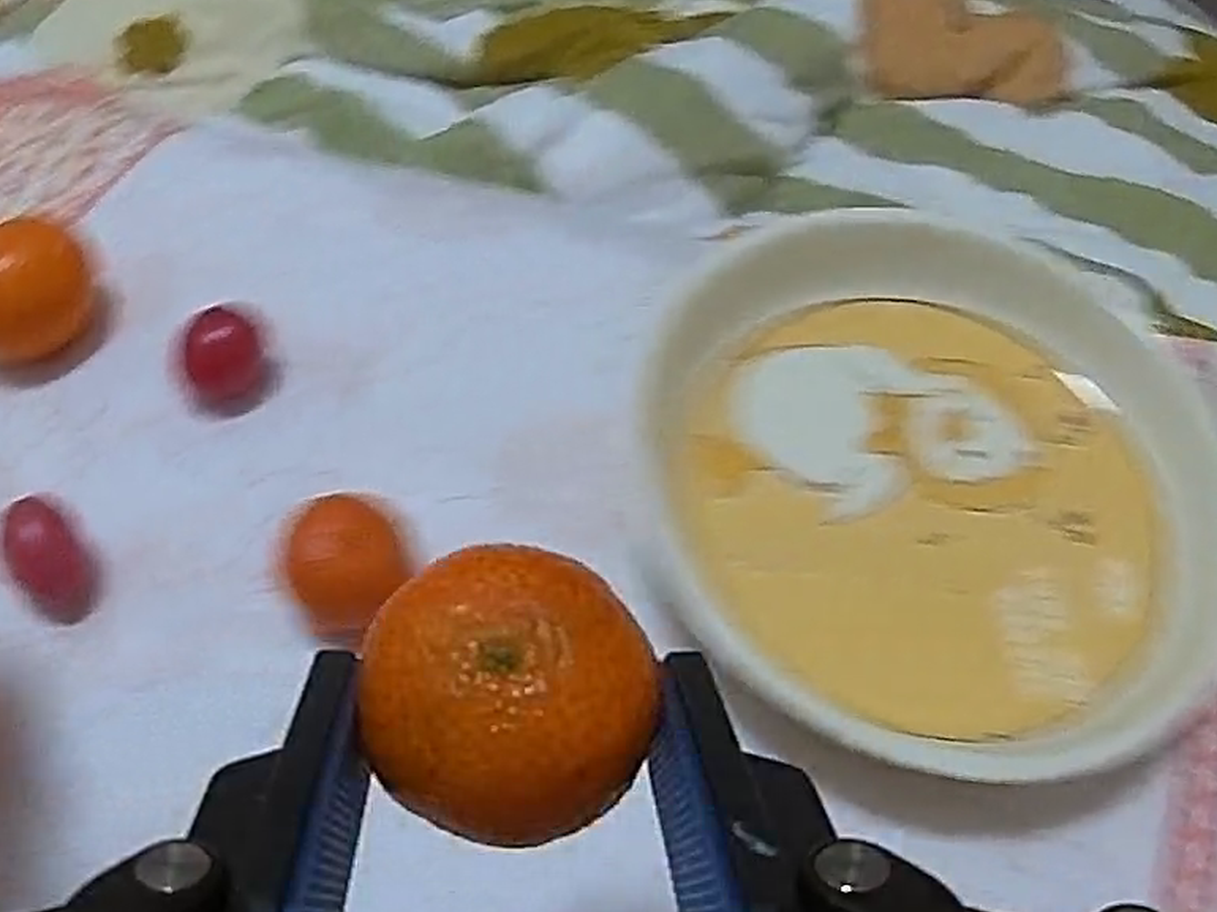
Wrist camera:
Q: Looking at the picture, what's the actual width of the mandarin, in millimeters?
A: About 34 mm, judging by the image.
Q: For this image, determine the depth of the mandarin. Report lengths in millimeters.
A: Its depth is about 101 mm.
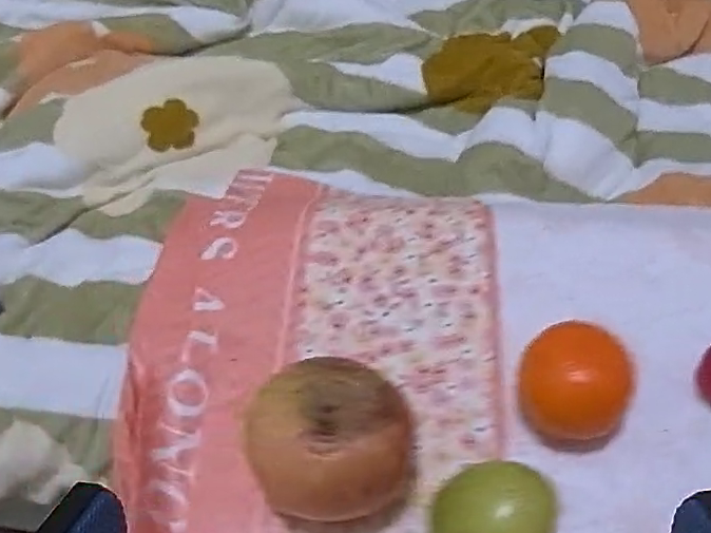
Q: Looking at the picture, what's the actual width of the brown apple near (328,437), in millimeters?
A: About 70 mm, judging by the image.
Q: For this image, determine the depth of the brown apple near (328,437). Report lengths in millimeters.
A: Its depth is about 247 mm.
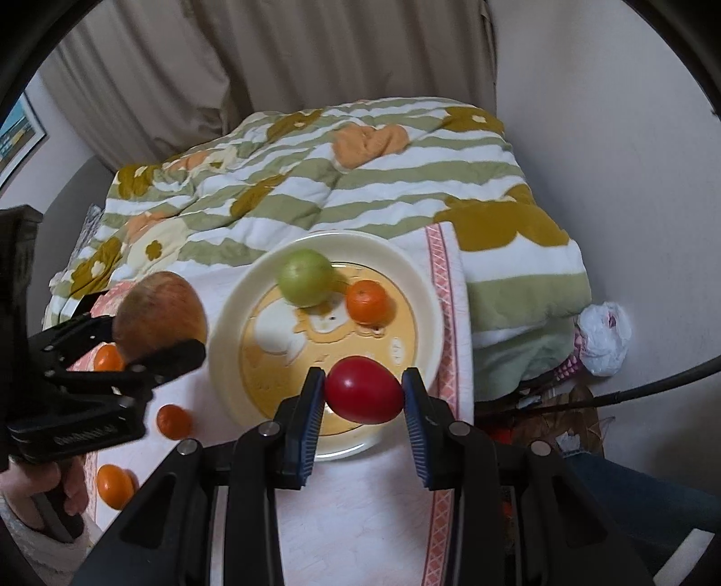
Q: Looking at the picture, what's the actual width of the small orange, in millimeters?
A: About 35 mm, judging by the image.
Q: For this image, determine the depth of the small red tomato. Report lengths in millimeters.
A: Its depth is about 103 mm.
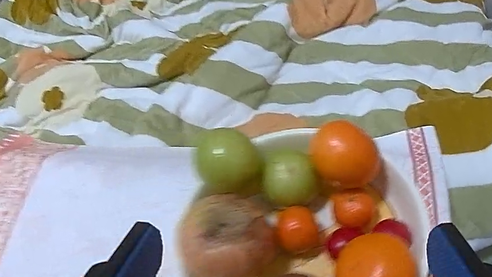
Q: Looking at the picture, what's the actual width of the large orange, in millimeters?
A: About 48 mm, judging by the image.
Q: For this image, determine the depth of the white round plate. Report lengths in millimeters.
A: Its depth is about 277 mm.
